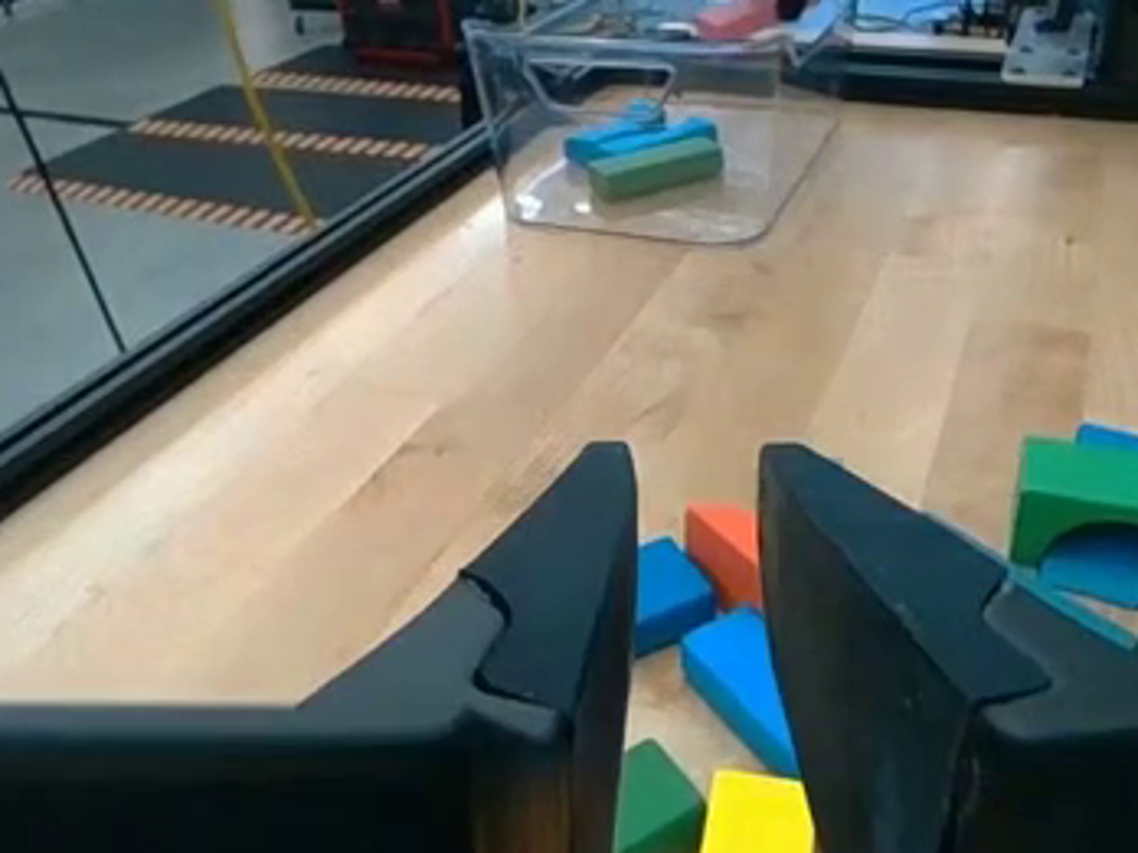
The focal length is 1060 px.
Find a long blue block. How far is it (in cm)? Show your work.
Pixel: (672, 593)
Opposite edges: (673, 544), (673, 638)
Span in pixels = 638 - 544 = 94 px
Physical span ≈ 2.8 cm
Depth = focal length × physical span / span in pixels = 1060 × 2.8 / 94 = 31.6 cm
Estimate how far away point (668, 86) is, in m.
0.52
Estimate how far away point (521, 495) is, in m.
0.37
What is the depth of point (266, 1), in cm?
449.0
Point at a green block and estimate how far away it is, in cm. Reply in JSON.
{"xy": [1087, 488], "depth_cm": 31.0}
